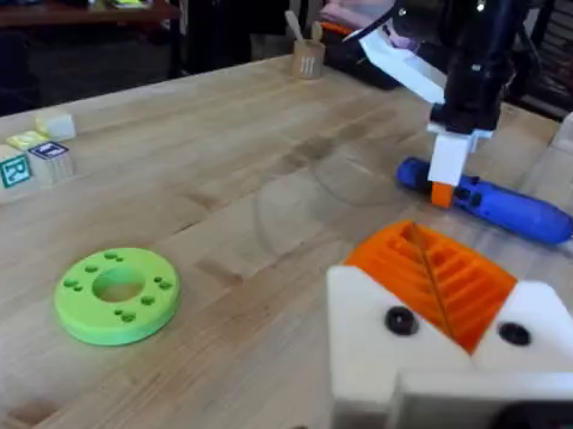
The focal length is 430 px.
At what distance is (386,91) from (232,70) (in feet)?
0.98

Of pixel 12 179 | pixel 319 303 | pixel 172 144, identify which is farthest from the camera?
pixel 172 144

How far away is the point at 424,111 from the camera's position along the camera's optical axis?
789mm

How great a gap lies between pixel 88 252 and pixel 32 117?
28.4 centimetres

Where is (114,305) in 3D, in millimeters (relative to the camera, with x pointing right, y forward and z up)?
(-129, 332, -69)

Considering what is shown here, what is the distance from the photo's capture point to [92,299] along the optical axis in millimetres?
336

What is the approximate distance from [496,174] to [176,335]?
512 mm

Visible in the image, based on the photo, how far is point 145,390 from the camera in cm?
30.3

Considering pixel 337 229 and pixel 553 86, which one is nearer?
pixel 337 229

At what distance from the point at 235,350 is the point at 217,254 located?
0.364 feet

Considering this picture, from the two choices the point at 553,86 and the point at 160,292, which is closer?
the point at 160,292

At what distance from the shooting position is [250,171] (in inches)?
21.54

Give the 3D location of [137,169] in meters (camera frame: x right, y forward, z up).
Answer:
(-0.174, 0.520, 0.053)

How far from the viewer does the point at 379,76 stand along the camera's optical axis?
2.763 feet

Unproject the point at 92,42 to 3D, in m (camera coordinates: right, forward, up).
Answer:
(-1.484, 3.416, 1.323)

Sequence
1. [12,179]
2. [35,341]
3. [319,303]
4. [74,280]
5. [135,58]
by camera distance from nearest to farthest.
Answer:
[35,341], [74,280], [319,303], [12,179], [135,58]

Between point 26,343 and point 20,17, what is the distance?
4.254 ft

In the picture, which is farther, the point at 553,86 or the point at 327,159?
the point at 553,86

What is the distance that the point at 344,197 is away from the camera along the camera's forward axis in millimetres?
526

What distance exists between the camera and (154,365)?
0.32m

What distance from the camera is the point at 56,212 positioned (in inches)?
17.40

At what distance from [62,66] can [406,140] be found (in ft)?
9.77

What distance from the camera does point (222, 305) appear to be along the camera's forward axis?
1.214ft
